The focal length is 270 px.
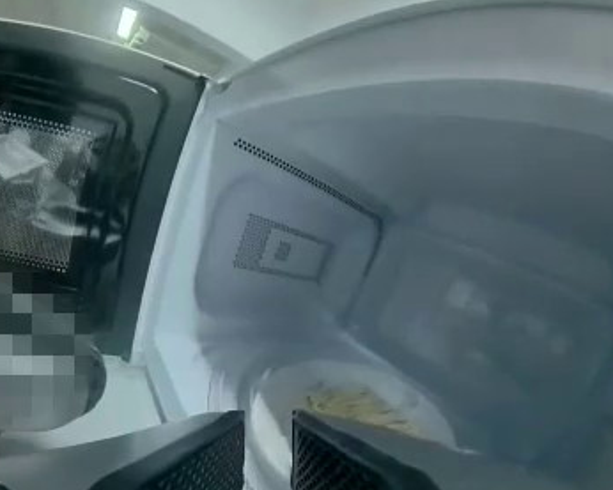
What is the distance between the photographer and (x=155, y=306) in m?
0.18

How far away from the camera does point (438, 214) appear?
0.27 m

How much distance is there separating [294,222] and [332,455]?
230 millimetres

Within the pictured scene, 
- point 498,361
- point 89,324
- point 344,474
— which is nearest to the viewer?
point 344,474

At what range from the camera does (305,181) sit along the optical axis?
9.55 inches

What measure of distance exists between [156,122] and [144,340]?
0.547 ft

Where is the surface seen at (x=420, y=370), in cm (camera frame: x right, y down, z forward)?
(13.5, 13.9, 28.2)

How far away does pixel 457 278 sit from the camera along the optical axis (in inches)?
11.33

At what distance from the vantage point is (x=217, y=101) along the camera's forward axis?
17.4 cm

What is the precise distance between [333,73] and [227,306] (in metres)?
0.21

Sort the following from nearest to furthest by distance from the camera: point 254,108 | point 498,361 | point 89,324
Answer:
point 254,108
point 89,324
point 498,361

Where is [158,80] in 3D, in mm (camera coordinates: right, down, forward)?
(-94, -115, 153)

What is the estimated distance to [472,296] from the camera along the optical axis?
0.893ft

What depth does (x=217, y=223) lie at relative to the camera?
0.705 feet

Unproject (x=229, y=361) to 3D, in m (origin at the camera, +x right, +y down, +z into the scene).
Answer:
(-0.061, 0.094, 0.197)

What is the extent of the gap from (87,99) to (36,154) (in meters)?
0.05

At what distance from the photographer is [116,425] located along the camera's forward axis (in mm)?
132

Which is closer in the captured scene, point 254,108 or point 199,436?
point 199,436

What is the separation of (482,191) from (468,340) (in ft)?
0.58

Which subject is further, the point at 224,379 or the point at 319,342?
the point at 319,342

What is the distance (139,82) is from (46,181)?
9.4 cm

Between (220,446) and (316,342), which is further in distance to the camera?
(316,342)

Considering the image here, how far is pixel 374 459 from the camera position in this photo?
6.0 cm
